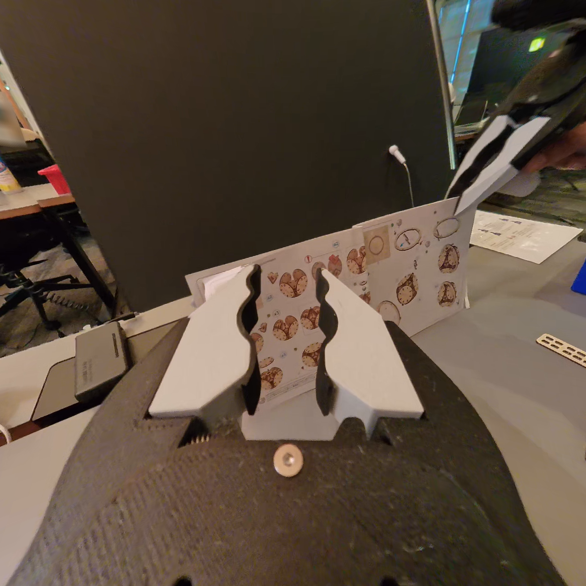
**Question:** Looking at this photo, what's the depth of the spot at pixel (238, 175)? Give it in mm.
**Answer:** 230 mm from the camera.

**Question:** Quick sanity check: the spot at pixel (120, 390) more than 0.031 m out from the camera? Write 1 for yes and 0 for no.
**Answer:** 1

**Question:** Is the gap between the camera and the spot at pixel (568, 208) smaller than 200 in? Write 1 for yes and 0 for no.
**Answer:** 1

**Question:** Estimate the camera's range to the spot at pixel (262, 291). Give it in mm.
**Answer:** About 225 mm from the camera.

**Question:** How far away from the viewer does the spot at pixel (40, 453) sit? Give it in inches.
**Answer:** Around 10.1 in.

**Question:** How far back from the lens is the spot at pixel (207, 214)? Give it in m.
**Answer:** Around 0.220 m.

